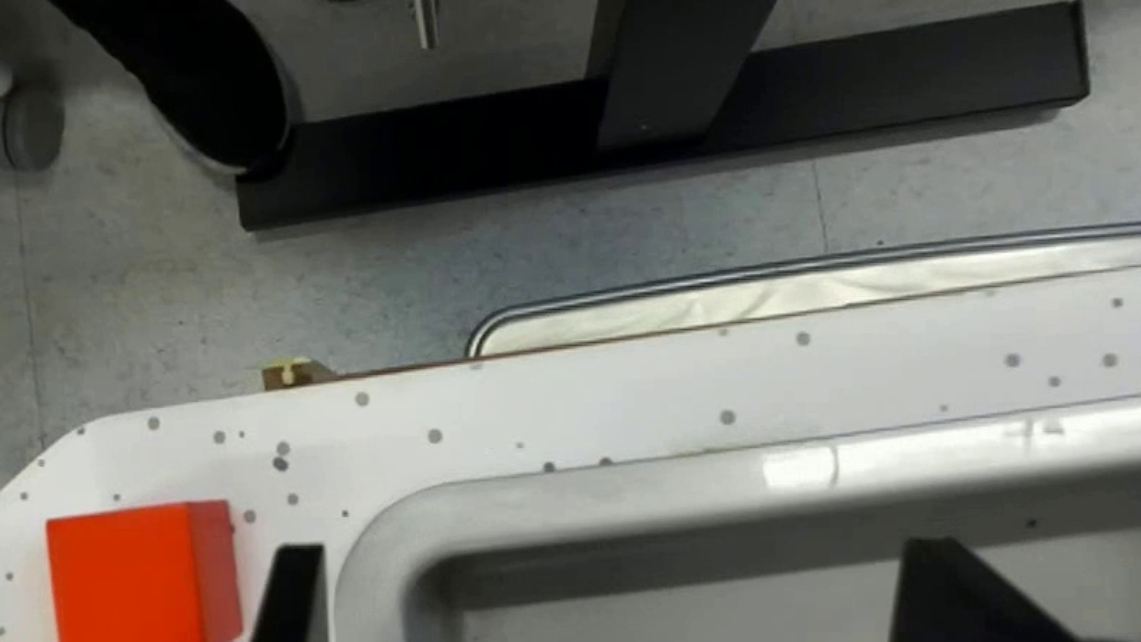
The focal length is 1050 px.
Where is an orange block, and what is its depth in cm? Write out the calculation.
Pixel: (142, 562)
Edge pixels: (54, 596), (234, 575)
Size in pixels = √((234 − 54)² + (596 − 575)²) = 181 px
True size ≈ 3.5 cm
Depth = focal length × true size ÷ size in pixels = 1050 × 3.5 ÷ 181 = 20.3 cm
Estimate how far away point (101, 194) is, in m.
0.81
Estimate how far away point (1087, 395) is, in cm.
21.4
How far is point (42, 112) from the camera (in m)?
0.79
